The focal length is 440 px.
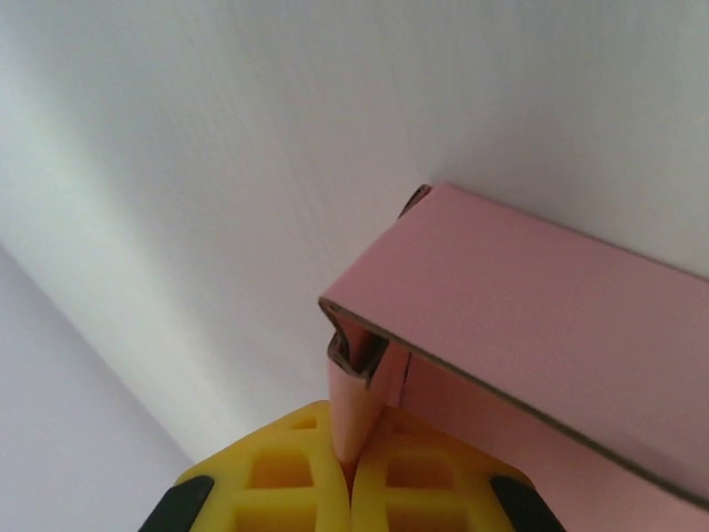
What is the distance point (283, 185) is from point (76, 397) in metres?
0.460

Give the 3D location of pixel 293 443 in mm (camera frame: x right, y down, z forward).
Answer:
(-10, 30, 72)

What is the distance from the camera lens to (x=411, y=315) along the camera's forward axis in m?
0.061

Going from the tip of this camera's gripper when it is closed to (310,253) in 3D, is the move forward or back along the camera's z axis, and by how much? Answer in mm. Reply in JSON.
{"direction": "forward", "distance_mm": 23}

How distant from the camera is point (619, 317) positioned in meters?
0.060

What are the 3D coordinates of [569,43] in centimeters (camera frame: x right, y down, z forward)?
(2.8, -2.9, 5.6)

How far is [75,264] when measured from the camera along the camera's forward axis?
25.7cm

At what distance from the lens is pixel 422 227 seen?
0.071 metres

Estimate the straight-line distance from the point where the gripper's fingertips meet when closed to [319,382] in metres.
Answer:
0.070

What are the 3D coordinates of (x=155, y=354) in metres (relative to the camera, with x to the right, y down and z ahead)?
(-0.123, 0.056, 0.274)

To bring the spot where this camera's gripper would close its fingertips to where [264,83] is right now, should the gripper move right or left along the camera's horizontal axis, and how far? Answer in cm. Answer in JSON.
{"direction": "left", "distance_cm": 2.0}

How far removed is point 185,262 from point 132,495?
0.475m

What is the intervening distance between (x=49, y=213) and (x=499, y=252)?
0.799ft

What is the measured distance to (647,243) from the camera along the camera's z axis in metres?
0.065

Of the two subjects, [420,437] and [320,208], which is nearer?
[420,437]

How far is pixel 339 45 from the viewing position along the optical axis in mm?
75

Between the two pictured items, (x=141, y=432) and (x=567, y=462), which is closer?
(x=567, y=462)

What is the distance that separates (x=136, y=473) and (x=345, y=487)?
0.553 meters

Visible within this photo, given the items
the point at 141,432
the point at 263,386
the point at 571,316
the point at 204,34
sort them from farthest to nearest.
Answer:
the point at 141,432 > the point at 263,386 > the point at 204,34 > the point at 571,316

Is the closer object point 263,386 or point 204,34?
point 204,34

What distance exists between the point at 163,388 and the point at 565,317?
12.64 inches

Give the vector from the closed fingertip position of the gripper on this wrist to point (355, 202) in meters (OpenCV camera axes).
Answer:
(-0.001, -0.048, 0.002)

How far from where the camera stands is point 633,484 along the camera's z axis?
0.301 ft

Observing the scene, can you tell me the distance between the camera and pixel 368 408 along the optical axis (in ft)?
0.225

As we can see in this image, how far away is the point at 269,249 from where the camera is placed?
126 mm

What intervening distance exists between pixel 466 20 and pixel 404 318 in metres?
0.043

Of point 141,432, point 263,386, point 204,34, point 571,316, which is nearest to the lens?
point 571,316
